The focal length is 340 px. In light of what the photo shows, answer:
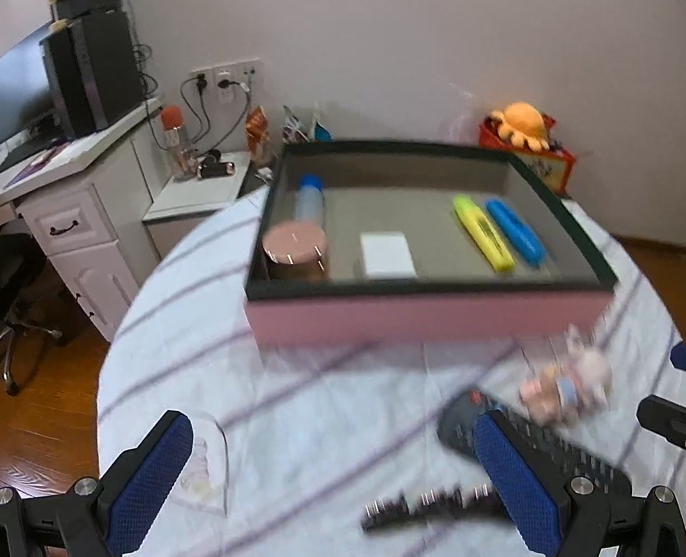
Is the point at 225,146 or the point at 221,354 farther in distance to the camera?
the point at 225,146

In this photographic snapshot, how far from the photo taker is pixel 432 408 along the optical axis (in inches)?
7.80

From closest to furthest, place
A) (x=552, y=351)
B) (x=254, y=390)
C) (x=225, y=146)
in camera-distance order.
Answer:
1. (x=254, y=390)
2. (x=552, y=351)
3. (x=225, y=146)

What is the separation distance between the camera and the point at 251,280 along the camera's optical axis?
0.206 meters

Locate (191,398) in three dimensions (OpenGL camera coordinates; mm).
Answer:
(-100, -77, -199)

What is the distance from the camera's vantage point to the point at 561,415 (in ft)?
0.600

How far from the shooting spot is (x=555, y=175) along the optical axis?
3.331 feet

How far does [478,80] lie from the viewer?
99.8 cm

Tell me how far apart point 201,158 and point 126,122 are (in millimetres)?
358

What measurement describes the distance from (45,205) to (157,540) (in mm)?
903

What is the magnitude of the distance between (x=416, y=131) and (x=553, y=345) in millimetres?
1085

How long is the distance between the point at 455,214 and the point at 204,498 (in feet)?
1.119

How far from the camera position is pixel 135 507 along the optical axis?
0.059 metres

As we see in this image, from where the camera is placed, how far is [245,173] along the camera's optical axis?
103.8cm

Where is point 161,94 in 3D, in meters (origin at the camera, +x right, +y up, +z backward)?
(-0.631, 0.679, -0.967)

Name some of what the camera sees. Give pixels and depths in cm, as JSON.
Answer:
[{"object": "black remote", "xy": [455, 426], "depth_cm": 18.2}, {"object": "black comb", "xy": [422, 507], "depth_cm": 14.6}, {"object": "round pink-lidded jar", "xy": [294, 252], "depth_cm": 22.3}, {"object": "white desk", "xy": [78, 193], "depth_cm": 63.3}, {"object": "soft pig doll", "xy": [566, 387], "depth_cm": 17.9}, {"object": "yellow marker", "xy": [482, 232], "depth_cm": 30.3}]

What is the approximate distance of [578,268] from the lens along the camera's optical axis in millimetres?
255

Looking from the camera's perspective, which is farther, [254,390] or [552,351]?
[552,351]
